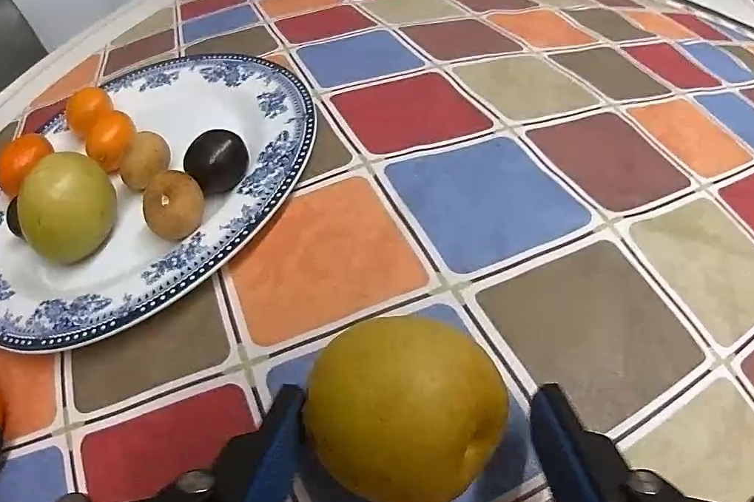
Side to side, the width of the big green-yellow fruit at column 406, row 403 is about 5 centimetres.
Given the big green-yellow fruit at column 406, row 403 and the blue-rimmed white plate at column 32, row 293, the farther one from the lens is the blue-rimmed white plate.
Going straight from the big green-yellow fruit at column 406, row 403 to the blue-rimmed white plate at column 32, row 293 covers 18 centimetres.
